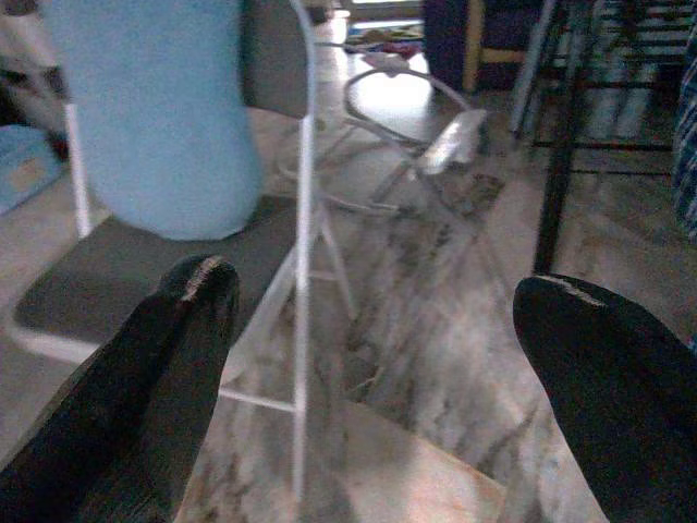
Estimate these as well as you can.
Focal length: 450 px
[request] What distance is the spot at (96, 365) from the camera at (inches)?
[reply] Around 2.5 in.
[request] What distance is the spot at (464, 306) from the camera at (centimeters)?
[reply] Around 102.8 cm.
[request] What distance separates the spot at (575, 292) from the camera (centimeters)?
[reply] Around 8.3 cm.
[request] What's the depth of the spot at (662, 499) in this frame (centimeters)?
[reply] Around 6.3 cm.
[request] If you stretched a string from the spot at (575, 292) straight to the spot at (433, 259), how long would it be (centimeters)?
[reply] Around 106.8 cm.
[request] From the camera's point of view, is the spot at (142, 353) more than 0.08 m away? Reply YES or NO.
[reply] NO.
